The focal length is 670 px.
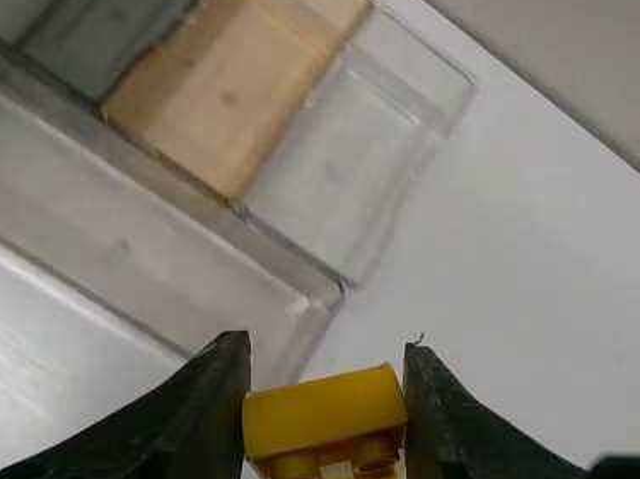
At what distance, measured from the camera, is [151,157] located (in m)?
0.350

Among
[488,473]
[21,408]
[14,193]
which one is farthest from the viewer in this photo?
[14,193]

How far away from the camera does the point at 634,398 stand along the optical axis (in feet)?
1.568

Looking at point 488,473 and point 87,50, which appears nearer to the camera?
point 488,473

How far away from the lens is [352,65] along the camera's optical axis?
462 mm

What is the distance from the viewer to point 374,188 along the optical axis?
450 mm

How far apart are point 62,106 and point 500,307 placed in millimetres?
302

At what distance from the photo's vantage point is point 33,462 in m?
0.081

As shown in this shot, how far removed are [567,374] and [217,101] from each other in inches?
11.94

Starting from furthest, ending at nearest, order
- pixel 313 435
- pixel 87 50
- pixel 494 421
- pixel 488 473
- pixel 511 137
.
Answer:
pixel 511 137, pixel 87 50, pixel 313 435, pixel 494 421, pixel 488 473

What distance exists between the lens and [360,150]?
452 mm

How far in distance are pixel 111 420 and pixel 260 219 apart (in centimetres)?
32.4

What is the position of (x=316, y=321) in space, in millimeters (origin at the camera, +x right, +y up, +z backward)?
(-2, -51, -417)

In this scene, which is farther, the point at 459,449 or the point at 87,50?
the point at 87,50

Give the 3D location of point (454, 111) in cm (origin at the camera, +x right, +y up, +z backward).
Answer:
(9.7, 9.1, -48.3)

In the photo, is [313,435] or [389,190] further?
[389,190]

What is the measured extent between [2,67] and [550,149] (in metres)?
0.367

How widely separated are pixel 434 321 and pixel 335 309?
0.229ft

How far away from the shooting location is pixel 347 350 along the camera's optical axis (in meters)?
0.419

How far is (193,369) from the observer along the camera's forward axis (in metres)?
0.123

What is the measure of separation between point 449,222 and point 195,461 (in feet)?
1.267

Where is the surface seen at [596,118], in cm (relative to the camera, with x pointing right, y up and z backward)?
(21.3, 9.3, -51.1)

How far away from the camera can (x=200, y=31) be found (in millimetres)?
420
